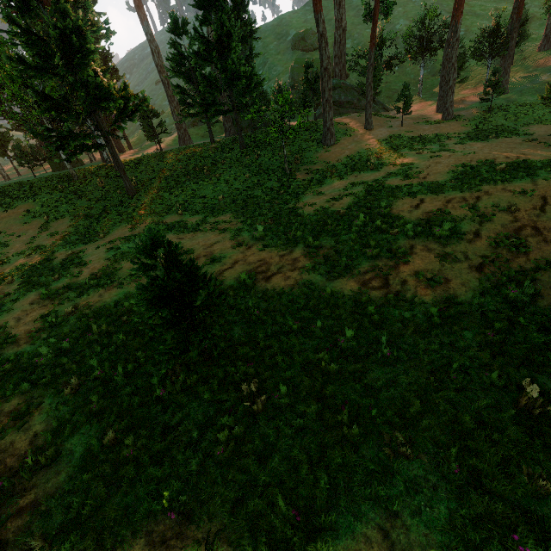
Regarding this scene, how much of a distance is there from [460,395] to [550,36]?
53982mm

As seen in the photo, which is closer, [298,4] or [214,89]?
[214,89]

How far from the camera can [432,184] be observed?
13844mm

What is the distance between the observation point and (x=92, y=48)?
15.7 metres

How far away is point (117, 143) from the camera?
46469mm

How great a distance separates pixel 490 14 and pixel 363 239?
1493 inches

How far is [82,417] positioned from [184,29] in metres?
34.3

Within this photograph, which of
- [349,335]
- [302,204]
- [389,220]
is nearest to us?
[349,335]

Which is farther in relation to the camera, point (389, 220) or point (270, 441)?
point (389, 220)

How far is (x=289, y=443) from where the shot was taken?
494cm

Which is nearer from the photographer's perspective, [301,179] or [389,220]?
[389,220]

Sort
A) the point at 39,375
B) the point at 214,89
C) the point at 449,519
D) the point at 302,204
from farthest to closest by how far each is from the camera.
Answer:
the point at 214,89
the point at 302,204
the point at 39,375
the point at 449,519

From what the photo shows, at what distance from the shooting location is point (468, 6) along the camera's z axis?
48.9 meters

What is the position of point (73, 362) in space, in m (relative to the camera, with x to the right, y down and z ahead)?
(-5.86, 2.51, 7.99)

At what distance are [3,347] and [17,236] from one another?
49.2 feet

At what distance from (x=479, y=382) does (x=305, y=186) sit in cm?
1622

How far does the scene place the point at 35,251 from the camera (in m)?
17.2

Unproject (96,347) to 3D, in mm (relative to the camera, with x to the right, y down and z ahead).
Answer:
(-5365, 2159, 8273)

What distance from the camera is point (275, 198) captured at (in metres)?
18.1

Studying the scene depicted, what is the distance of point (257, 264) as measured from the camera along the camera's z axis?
430 inches

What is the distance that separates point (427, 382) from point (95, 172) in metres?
31.0

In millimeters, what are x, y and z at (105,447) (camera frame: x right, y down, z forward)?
(-3385, 3419, 5484)

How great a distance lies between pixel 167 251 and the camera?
18.7 ft
